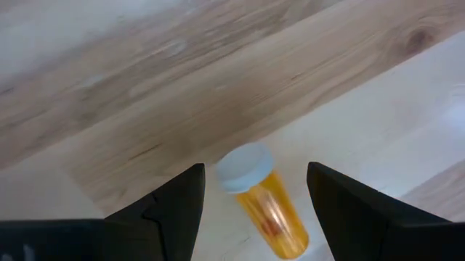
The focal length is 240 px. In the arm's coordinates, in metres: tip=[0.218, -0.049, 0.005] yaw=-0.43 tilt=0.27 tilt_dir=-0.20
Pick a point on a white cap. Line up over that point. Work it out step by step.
White cap: at (243, 168)
Spot straight below the gripper: (256, 173)
Gap right in the image: about -0.008 m
Gap up in the image: about 0.005 m
Image right, in the arm's axes = (cos(yaw), sin(yaw)) = (cos(-0.43), sin(-0.43)) = (0.909, -0.417)
Image up, in the arm's axes = (-sin(yaw), cos(yaw)) = (0.417, 0.909)
Move = gap right * image right + gap up * image up = -0.008 * (0.909, -0.417) + 0.005 * (0.417, 0.909) = (-0.005, 0.008) m
Goal = tip + move = (0.218, -0.049) + (-0.005, 0.008) = (0.213, -0.041) m
Distance to move = sqrt((-0.005)^2 + 0.008^2) = 0.009 m
Lined up already (within 0.02 m)? 0.009 < 0.02, so yes
